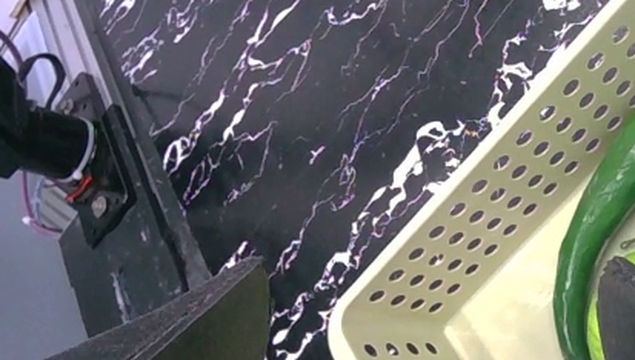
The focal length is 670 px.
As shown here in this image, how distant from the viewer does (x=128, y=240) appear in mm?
623

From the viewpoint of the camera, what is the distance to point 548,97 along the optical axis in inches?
10.66

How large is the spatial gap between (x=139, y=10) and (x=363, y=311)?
49.5 centimetres

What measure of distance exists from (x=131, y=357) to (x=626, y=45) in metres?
0.25

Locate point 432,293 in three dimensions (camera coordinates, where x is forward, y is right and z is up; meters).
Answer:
(0.339, 0.060, -0.058)

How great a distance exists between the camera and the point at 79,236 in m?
0.68

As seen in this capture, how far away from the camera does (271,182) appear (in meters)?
0.51

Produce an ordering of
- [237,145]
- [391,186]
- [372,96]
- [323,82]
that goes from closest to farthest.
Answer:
[391,186], [372,96], [323,82], [237,145]

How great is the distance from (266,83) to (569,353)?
326 millimetres

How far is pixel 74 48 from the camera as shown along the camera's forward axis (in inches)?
30.96

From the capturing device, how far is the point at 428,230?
0.30 metres

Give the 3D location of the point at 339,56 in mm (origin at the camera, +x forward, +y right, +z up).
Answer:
(487, 18, 89)

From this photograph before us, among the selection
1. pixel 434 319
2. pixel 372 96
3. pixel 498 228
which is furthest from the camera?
pixel 372 96

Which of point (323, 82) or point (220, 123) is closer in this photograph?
point (323, 82)

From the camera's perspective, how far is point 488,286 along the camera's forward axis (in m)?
0.35

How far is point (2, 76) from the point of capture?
0.61m

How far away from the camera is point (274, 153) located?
0.51 metres

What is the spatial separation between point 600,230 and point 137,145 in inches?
18.38

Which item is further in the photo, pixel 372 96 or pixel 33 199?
pixel 33 199

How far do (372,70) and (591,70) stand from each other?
207 mm

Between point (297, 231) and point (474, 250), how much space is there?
17.2 centimetres

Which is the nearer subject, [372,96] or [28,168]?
[372,96]

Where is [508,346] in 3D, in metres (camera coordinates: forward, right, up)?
(0.336, 0.099, -0.087)
